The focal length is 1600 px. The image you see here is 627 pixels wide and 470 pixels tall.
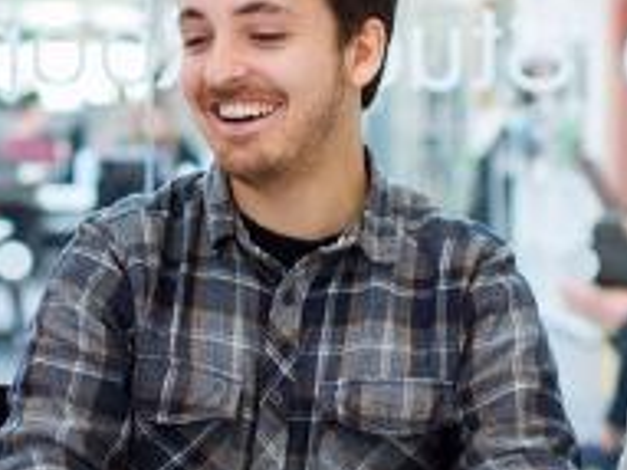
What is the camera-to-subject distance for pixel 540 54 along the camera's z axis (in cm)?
374

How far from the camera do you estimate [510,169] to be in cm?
383

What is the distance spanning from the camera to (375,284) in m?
1.64

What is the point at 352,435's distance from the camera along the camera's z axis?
162 centimetres

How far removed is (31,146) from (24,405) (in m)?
2.13

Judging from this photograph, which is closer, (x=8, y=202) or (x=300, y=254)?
(x=300, y=254)

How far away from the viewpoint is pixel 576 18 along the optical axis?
374 cm

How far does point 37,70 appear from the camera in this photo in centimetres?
359

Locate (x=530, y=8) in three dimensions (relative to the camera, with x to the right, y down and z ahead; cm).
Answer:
(49, -52, 375)

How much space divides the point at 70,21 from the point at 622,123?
1.29 meters

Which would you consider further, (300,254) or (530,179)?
(530,179)

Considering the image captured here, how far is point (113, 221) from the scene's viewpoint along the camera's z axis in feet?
5.44

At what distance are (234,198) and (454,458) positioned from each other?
345mm

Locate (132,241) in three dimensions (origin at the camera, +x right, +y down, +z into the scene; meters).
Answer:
(-0.19, 0.01, 1.65)

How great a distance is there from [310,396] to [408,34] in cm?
216

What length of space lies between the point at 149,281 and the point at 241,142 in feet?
0.56

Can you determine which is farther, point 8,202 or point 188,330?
point 8,202

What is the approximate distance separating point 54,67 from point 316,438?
7.01ft

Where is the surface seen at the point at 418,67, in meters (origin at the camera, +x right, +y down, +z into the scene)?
(0.24, -0.38, 3.71)

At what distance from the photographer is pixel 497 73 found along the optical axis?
374 centimetres

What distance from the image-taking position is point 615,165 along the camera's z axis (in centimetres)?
380
